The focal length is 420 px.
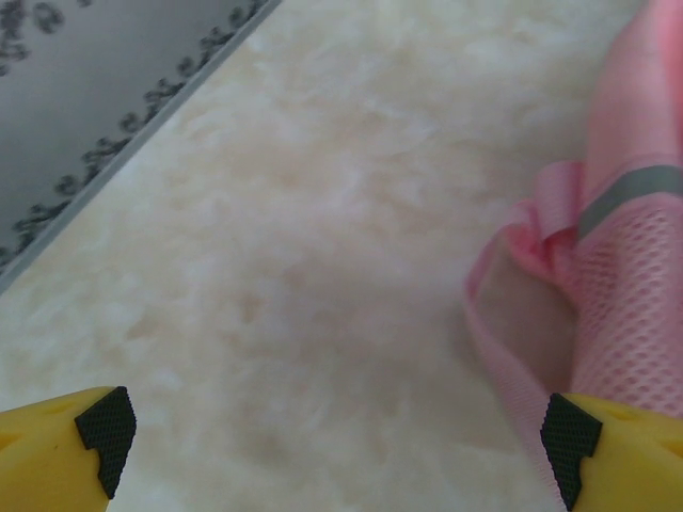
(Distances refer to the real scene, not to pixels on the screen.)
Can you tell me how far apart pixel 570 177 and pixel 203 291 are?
0.161 meters

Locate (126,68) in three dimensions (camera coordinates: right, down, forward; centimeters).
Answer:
(-13.1, -12.0, 26.2)

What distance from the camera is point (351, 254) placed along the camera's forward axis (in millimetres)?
187

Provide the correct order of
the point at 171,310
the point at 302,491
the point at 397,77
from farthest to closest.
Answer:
the point at 397,77 → the point at 171,310 → the point at 302,491

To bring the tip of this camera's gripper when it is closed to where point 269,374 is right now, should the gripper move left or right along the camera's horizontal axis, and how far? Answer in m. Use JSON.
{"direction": "left", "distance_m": 0.027}

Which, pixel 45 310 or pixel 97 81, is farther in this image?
pixel 97 81

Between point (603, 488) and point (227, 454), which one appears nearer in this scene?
point (603, 488)

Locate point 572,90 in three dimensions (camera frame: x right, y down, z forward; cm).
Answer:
(12.1, -8.6, 21.1)

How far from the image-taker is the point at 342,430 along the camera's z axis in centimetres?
15.7

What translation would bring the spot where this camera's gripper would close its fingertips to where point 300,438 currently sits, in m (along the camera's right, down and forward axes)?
(-0.014, 0.033, 0.064)

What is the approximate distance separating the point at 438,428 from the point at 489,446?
19 millimetres

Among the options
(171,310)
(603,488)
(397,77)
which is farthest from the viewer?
(397,77)

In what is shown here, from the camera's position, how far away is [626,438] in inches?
2.74

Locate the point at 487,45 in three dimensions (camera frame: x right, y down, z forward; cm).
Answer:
(8.4, -11.9, 23.0)

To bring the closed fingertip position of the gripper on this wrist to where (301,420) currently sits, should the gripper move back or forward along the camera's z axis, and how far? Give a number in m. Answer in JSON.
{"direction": "forward", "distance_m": 0.066}

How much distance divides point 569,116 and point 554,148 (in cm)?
2.2

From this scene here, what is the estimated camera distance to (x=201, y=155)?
0.727 feet

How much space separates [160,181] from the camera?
0.217 m

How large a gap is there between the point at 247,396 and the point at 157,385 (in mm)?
39

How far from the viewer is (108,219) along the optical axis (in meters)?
0.211

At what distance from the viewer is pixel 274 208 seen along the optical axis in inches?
7.95

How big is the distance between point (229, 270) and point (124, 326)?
52 millimetres

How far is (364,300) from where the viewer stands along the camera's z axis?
17.7 cm

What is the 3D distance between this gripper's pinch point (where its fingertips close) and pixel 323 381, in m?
0.073

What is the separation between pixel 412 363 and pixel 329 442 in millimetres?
43

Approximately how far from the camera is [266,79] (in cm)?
23.9
